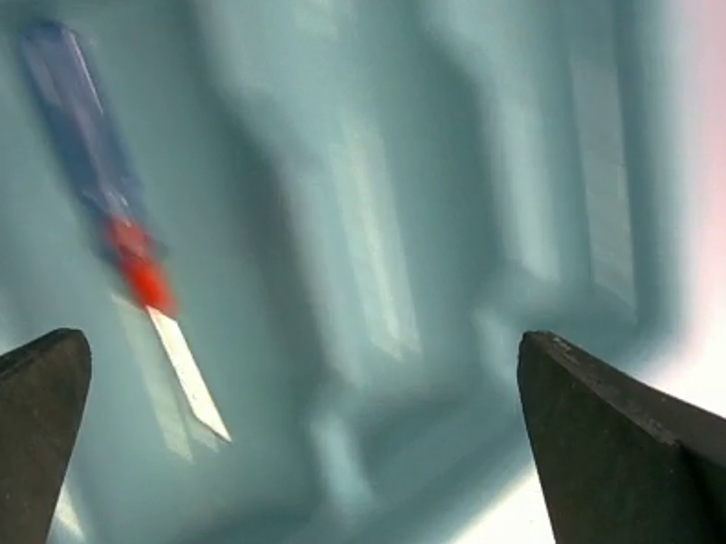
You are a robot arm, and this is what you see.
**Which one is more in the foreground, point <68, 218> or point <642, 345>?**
Point <68, 218>, it seems.

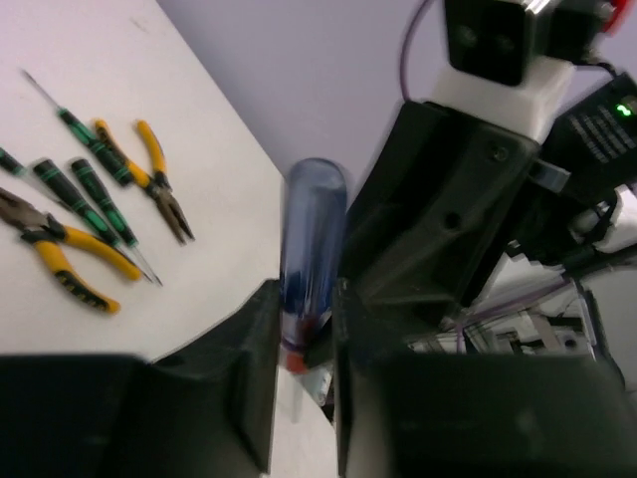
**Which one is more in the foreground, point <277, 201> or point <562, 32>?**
Point <562, 32>, it seems.

